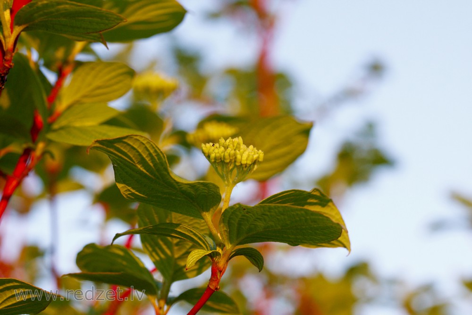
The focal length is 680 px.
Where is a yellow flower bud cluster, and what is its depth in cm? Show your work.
Position in the image: (232, 158)
Edges: (201, 150), (257, 165)
Size in pixels = sqrt((257 - 201)^2 + (165 - 150)^2) = 58 px
Actual size: about 2.6 cm
Depth = focal length * actual size / size in pixels = 680 * 2.6 / 58 = 30.5 cm
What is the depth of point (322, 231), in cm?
28.0
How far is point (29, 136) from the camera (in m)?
0.357
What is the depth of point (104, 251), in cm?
33.2
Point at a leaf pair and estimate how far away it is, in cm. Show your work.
Position in the image: (206, 196)
Edges: (90, 147), (347, 241)
Size in pixels = sqrt((347 - 90)^2 + (241 - 147)^2) = 274 px
Actual size: about 11.4 cm
Depth = focal length * actual size / size in pixels = 680 * 11.4 / 274 = 28.3 cm
